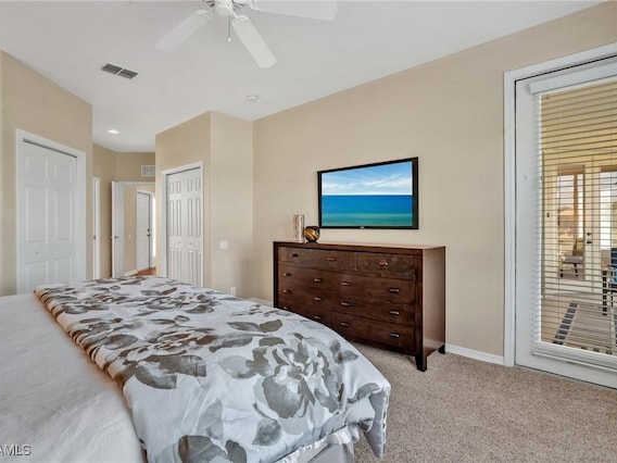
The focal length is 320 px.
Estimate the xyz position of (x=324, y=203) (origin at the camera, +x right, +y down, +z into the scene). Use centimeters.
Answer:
(18, -33, 382)

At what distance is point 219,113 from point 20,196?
92.8 inches

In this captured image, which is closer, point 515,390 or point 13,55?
point 515,390

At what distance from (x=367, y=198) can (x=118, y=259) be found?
5.47 m

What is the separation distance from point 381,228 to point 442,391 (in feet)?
5.21

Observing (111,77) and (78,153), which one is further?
(78,153)

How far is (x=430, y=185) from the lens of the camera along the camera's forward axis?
3020 millimetres

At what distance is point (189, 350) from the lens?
3.36 feet

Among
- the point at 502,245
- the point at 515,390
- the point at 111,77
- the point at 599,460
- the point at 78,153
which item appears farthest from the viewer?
the point at 78,153

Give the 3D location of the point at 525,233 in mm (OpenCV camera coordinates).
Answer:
(1697, 13, 2568)

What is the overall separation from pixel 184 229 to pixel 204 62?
2.54 metres

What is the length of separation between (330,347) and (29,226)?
3.53 metres

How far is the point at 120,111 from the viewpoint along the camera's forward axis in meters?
4.20

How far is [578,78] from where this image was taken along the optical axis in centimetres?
237

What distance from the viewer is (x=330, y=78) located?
334 centimetres

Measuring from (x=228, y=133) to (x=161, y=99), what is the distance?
36.1 inches

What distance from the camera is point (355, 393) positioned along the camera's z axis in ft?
4.01

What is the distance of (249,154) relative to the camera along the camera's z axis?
4.69 metres

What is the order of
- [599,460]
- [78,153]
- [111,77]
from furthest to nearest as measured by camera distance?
[78,153] → [111,77] → [599,460]

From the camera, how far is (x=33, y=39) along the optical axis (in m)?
2.60

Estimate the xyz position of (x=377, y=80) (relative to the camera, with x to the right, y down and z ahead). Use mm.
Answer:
(711, -1552, 3357)

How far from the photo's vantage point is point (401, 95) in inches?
126

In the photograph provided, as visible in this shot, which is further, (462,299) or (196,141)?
(196,141)
